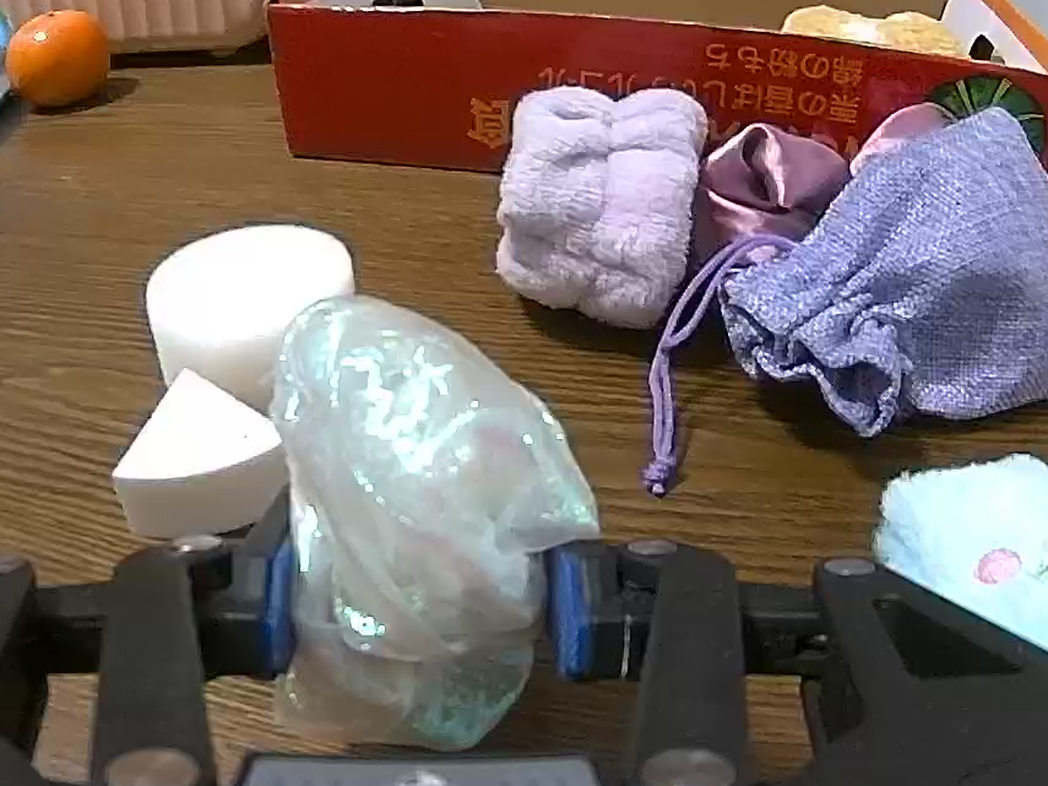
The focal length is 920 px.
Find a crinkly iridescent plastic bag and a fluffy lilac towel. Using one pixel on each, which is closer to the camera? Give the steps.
Crinkly iridescent plastic bag: at (423, 487), depth ≈ 10.8 cm
Fluffy lilac towel: at (601, 205), depth ≈ 24.1 cm
Depths: 10.8 < 24.1
Answer: crinkly iridescent plastic bag
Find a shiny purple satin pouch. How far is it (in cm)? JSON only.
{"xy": [772, 174], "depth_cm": 23.9}
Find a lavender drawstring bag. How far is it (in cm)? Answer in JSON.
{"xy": [932, 266], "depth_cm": 20.4}
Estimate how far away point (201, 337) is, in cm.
23.0
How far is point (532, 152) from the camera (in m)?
0.245
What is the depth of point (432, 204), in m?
0.351
